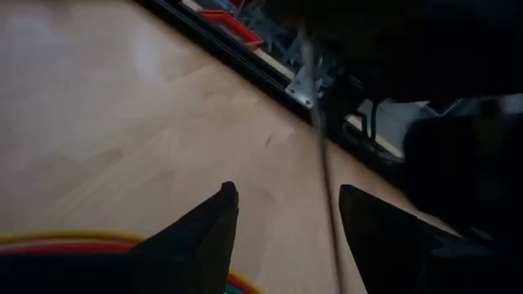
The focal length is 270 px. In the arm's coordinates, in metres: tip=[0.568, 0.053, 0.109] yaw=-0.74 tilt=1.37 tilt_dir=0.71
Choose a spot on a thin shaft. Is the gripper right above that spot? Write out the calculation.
Thin shaft: pixel (320, 123)
Spot straight below the gripper: below the picture
Offset right in the picture ~ 0.129 m
Offset up in the picture ~ 0.293 m
Picture right, in the arm's axes = (cos(yaw), sin(yaw)) = (cos(-0.74), sin(-0.74)) = (0.738, -0.674)
Picture up, in the arm's axes = (-sin(yaw), cos(yaw)) = (0.674, 0.738)
Move = offset right * picture right + offset up * picture up = 0.129 * (0.738, -0.674) + 0.293 * (0.674, 0.738) = (0.293, 0.129) m
Goal = tip + move = (0.568, 0.053) + (0.293, 0.129) = (0.861, 0.182) m
Distance to move = sqrt(0.293**2 + 0.129**2) = 0.320 m
Lined up (within 0.02 m)? 0.320 >= 0.02, so no
